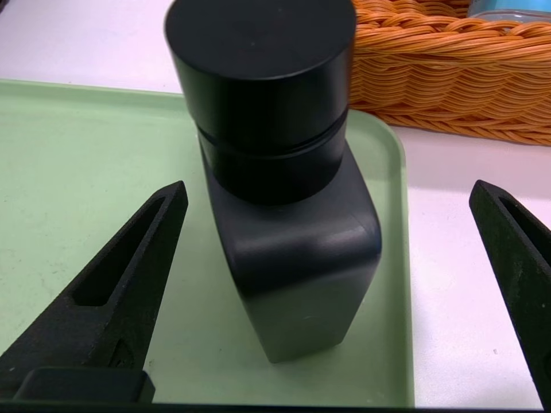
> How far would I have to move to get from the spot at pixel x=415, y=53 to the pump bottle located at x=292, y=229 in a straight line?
Estimated: 107 millimetres.
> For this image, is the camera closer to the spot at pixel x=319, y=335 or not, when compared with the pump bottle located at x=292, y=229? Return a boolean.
false
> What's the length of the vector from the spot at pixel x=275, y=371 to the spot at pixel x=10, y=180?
186 millimetres or so.
